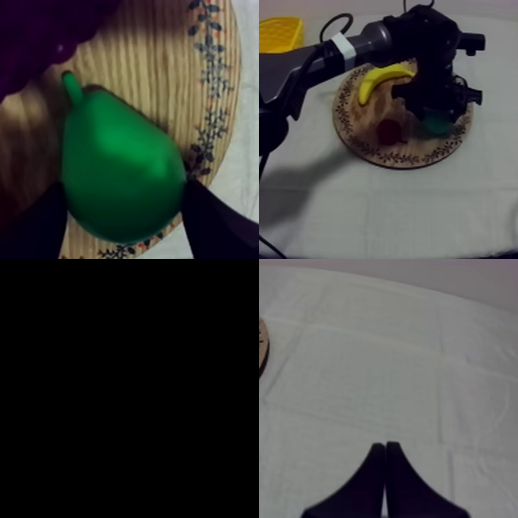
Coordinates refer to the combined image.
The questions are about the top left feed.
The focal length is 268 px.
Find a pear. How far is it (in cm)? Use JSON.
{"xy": [118, 158], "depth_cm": 12.1}
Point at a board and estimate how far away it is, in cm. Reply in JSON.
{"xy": [215, 82], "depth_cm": 16.6}
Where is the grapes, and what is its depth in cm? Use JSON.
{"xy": [28, 42], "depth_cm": 10.9}
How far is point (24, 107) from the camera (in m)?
0.161
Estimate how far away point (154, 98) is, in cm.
16.9
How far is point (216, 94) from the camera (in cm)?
16.8
